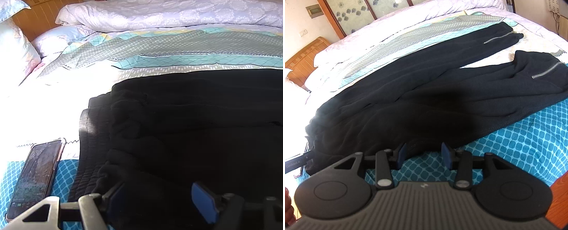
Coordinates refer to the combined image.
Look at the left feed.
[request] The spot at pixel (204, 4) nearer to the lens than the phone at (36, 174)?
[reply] no
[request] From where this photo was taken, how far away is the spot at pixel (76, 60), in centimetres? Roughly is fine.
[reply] ~66 cm
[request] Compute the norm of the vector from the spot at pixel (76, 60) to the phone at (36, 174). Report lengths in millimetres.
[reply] ~493 mm
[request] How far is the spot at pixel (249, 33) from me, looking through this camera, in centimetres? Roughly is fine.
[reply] ~64 cm
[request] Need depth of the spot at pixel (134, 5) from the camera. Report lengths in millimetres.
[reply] ~1217 mm
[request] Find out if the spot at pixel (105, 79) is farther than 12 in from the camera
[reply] yes
